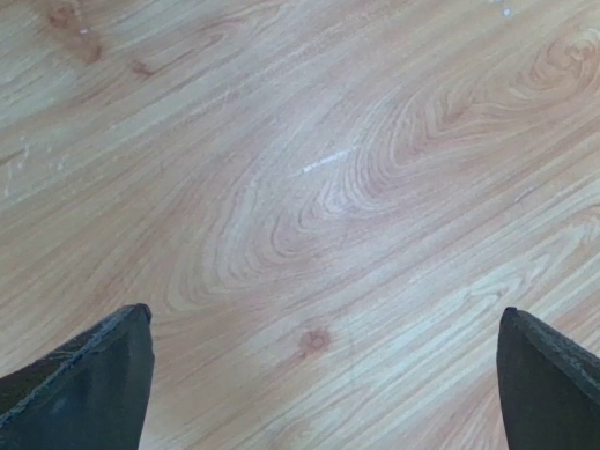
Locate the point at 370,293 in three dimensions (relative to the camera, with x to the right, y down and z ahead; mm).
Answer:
(33, 32, 355)

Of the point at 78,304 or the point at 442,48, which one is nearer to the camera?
the point at 78,304

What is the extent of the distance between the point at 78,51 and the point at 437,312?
203 mm

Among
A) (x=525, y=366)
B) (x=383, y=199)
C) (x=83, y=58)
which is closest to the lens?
(x=525, y=366)

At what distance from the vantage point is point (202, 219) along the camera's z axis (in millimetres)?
326

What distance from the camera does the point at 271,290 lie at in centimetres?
33.9

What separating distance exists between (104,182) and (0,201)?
4.1cm

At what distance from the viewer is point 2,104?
0.975ft

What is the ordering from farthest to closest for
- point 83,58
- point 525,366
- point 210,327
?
point 210,327 → point 83,58 → point 525,366

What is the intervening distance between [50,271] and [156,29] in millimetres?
108

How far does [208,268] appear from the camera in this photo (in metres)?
0.329

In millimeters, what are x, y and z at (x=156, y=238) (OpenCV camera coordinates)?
(-60, 6, 320)

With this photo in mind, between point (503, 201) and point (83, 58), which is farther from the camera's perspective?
point (503, 201)

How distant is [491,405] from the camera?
38.2 cm

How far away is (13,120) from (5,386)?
219 mm

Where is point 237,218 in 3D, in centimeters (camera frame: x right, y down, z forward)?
(-2.7, -0.3, 33.1)

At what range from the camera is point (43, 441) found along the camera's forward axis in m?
0.093

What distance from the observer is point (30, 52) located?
0.299 meters

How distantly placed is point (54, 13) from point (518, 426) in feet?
0.813

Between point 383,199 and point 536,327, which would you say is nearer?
point 536,327

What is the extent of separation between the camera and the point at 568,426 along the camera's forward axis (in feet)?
0.338

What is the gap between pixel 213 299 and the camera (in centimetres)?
33.0

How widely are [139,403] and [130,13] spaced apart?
0.212 metres
